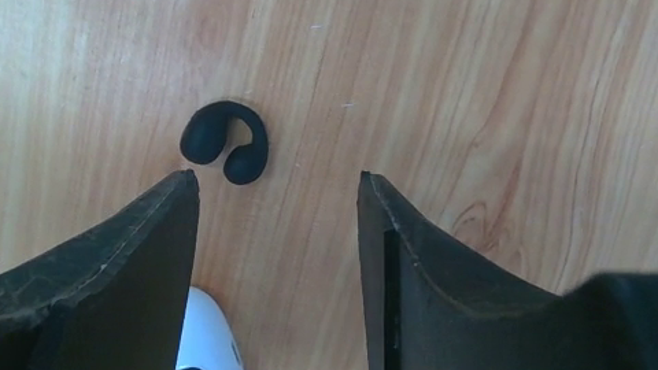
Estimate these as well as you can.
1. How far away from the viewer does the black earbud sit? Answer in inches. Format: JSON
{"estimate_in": 7.1}
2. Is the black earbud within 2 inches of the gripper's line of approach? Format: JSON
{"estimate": true}
